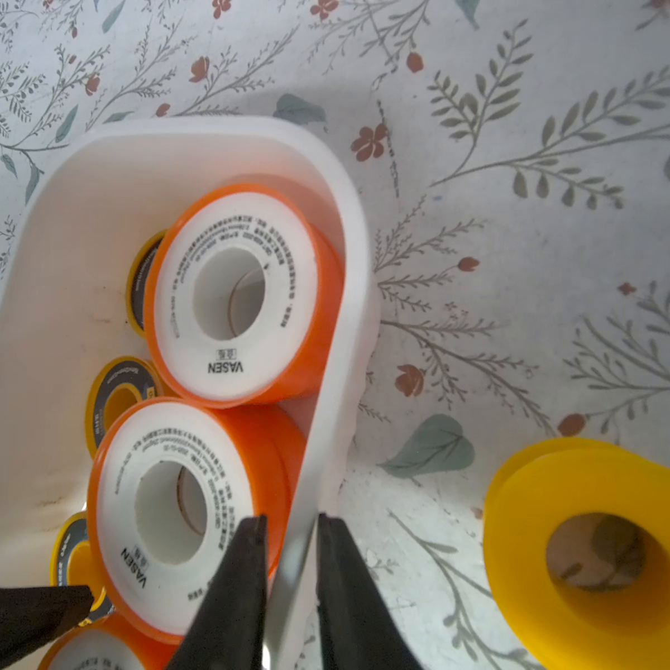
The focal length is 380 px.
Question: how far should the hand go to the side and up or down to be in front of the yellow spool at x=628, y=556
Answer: 10.1 centimeters right and 2.0 centimeters down

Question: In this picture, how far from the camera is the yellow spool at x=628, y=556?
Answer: About 11.2 centimeters

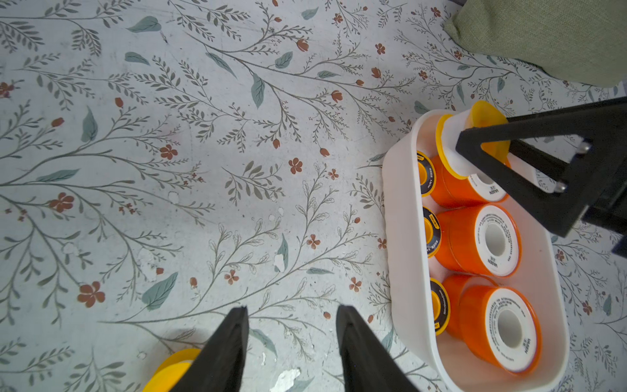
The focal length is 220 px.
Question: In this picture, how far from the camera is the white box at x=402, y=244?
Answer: About 21.4 centimeters

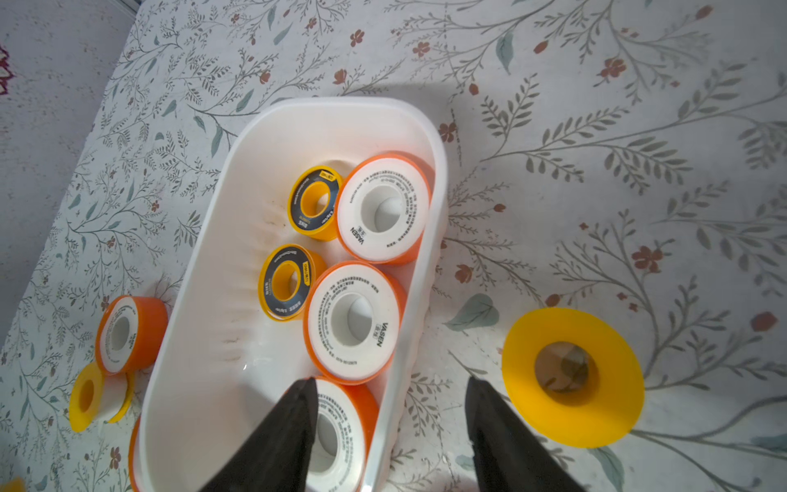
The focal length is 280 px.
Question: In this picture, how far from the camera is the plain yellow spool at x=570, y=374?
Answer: About 15.2 centimeters

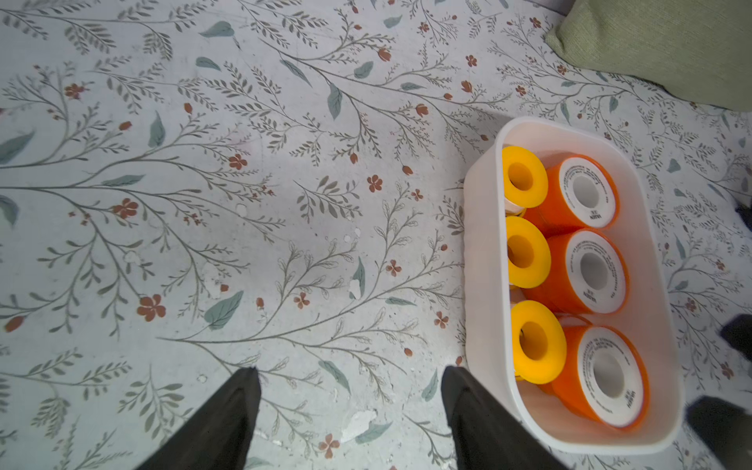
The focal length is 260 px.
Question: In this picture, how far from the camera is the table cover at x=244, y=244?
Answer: About 21.6 centimeters

